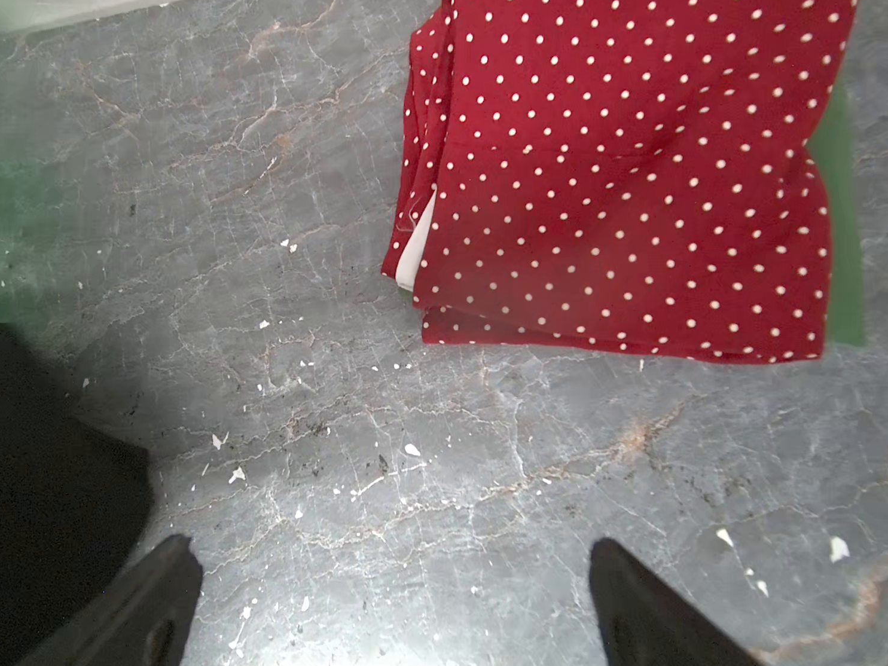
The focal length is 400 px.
Question: If someone said the camera shows the red polka-dot skirt at 619,171 on the gripper's left, would you disagree or agree?
1: disagree
2: agree
Answer: 1: disagree

Question: If every pixel's x were replaced by width minus x, which side would the red polka-dot skirt at 619,171 land on, right or left?
1: right
2: left
Answer: 2: left

